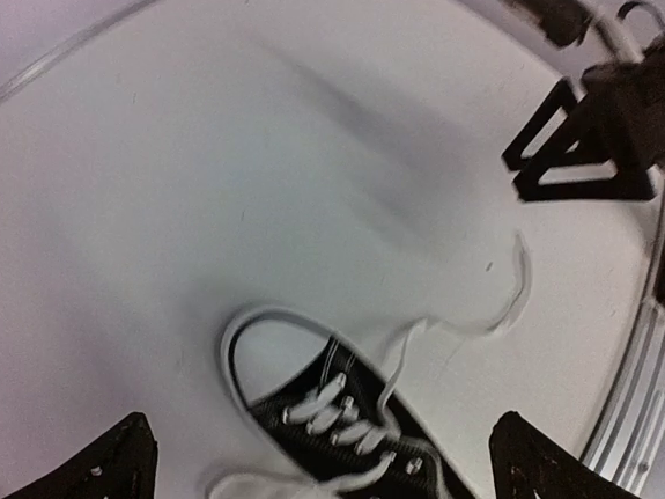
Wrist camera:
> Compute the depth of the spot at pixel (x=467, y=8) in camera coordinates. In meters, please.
Around 0.510 meters.
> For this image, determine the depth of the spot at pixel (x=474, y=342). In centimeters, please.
Roughly 30.7 centimeters.
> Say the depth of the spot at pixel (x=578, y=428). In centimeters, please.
Approximately 28.9 centimeters.
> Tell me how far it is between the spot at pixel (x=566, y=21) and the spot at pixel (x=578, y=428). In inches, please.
Around 13.0 inches, point to point.
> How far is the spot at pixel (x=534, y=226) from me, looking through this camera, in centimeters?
Depth: 36.4 centimeters.
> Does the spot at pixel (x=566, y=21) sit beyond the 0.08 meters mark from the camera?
Yep.
